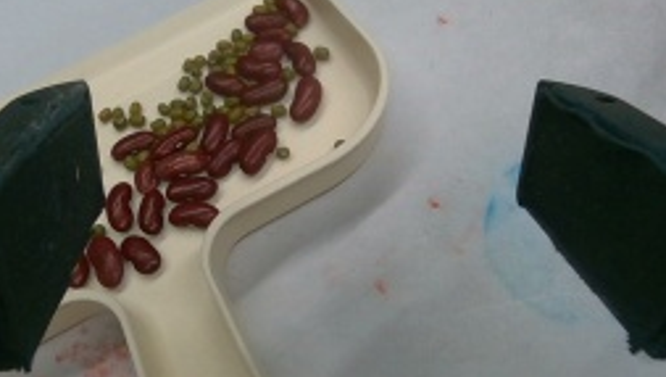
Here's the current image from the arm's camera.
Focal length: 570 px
Compared with the surface at 440,264, the surface at 506,59 is farther from the lens by 0.033 m.
From the camera's viewpoint, the farther of the dustpan located at 304,35 and the surface at 512,141 is the dustpan located at 304,35.
In the comparison between the surface at 548,359 and the surface at 222,69, the closer to the camera is the surface at 548,359.
The vector from the dustpan located at 304,35 to the surface at 440,264 has a length of 0.097 m.
The surface at 627,22 is at a depth of 0.194 m.
Relative to the camera, the surface at 567,6 sits at a depth of 0.200 m.
